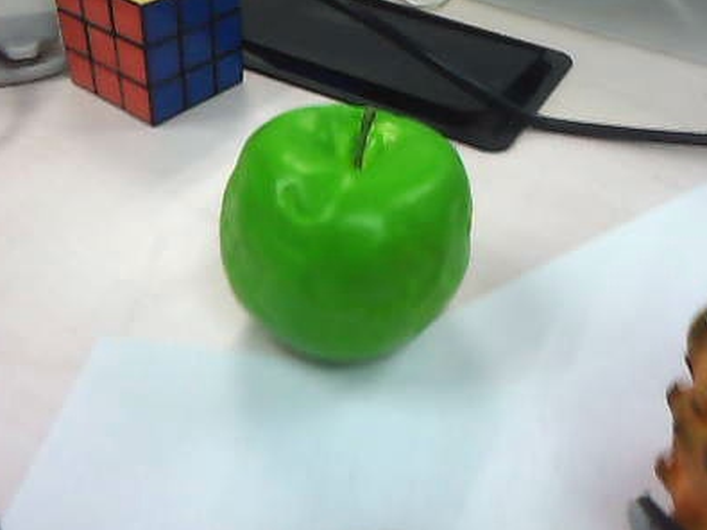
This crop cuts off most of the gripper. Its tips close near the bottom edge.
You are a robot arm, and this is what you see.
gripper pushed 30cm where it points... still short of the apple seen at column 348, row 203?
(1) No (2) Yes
1
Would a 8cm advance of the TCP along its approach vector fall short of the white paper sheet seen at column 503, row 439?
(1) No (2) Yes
2
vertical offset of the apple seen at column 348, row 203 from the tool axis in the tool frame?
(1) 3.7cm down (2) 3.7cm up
1
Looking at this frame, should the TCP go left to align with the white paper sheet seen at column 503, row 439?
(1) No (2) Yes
1
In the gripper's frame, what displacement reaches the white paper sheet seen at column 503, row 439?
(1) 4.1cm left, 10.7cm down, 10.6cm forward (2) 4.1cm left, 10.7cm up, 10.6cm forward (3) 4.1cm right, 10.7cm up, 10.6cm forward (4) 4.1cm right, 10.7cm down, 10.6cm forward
4
